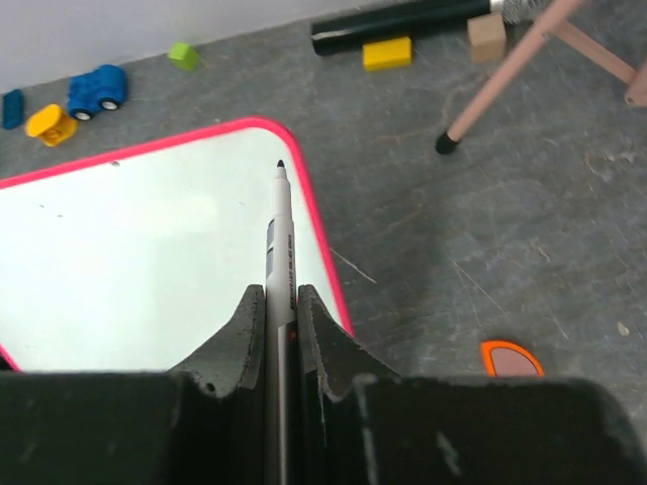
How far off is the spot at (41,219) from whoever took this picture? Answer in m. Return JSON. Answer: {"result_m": 0.295}
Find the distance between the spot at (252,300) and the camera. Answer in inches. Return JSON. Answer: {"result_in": 4.5}
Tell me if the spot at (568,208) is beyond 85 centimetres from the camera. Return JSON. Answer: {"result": false}
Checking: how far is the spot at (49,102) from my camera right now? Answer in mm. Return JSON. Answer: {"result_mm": 646}
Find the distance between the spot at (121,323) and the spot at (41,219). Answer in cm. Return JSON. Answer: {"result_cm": 10.8}
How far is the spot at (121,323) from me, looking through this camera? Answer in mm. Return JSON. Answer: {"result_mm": 354}
